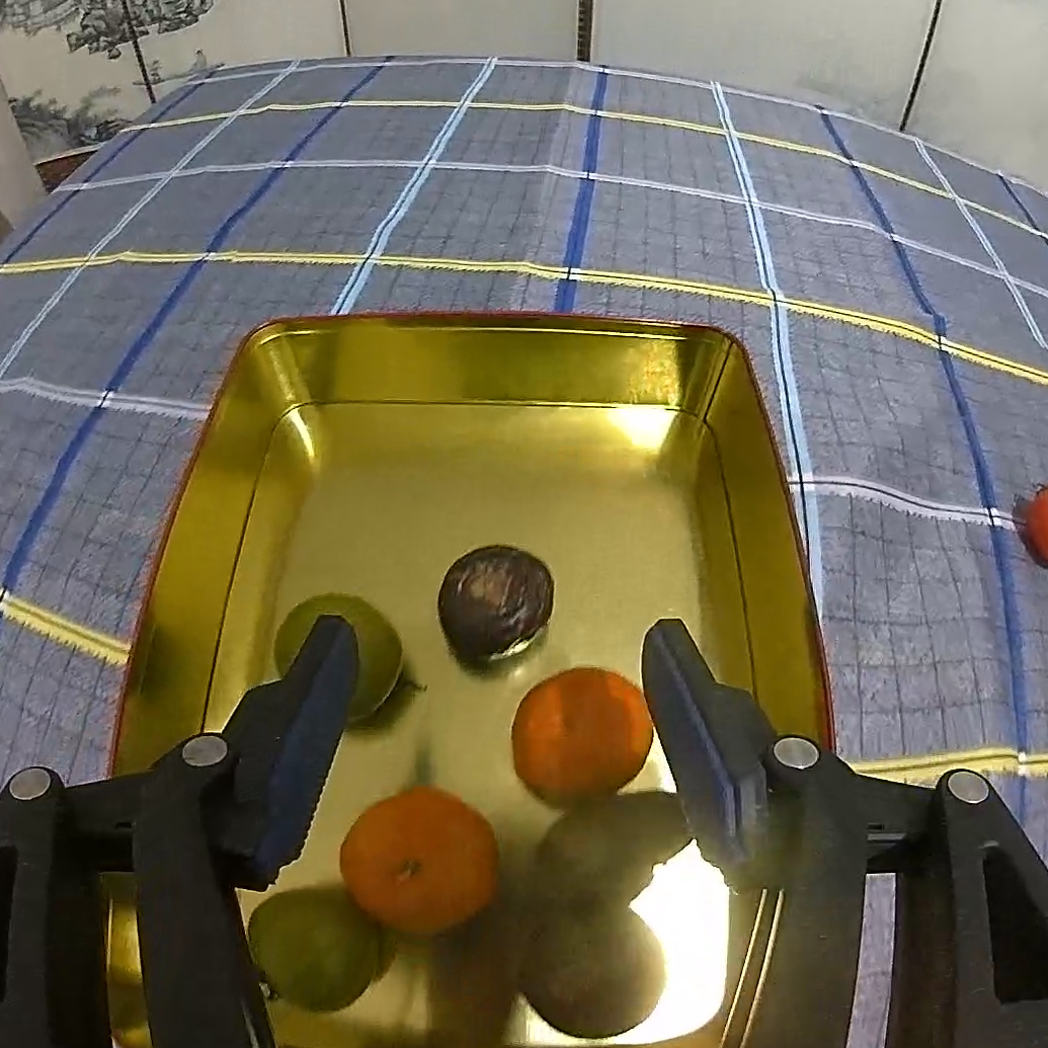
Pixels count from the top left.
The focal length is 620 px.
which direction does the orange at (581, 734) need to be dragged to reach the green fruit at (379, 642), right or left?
left
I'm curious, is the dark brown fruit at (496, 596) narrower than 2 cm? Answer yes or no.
no
